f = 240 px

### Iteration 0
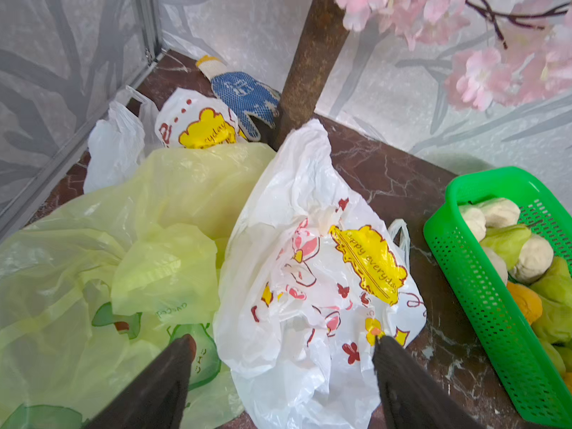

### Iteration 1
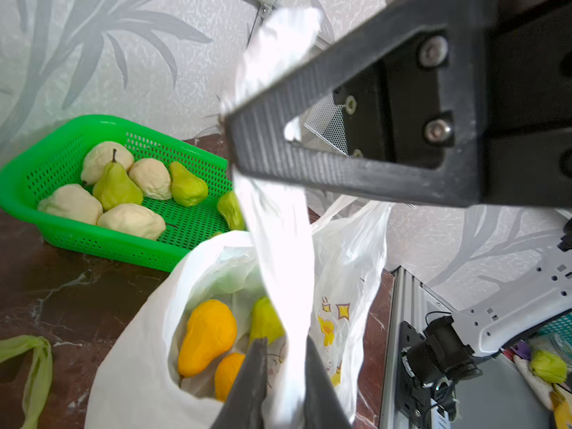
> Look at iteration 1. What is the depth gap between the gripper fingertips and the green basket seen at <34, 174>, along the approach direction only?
25.4cm.
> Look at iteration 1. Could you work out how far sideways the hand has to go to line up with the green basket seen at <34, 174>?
Left by 34.0cm.

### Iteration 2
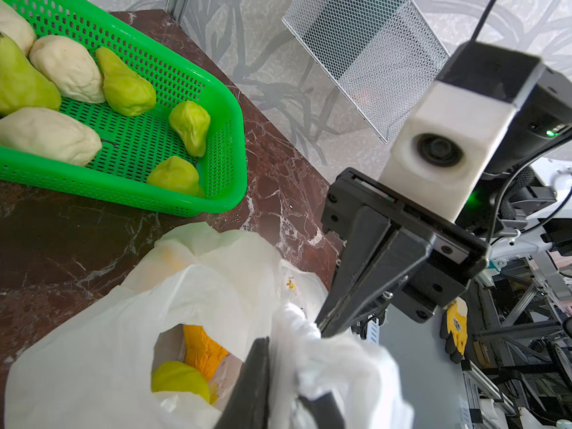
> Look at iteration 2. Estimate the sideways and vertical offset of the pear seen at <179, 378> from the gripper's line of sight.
Left by 10.4cm / down by 16.0cm.

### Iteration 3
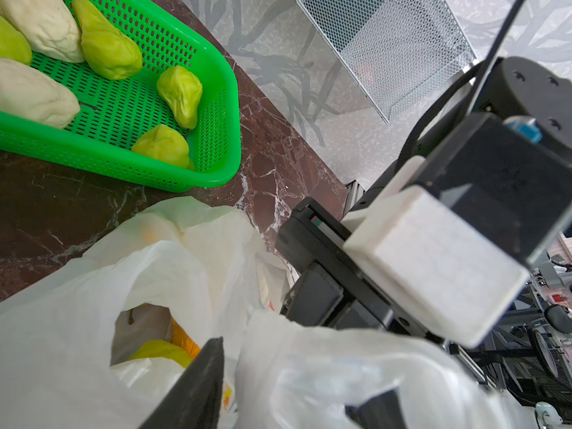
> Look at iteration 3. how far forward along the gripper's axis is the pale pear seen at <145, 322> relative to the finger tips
13.3cm.
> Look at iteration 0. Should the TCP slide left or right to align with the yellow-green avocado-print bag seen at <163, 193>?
Left.
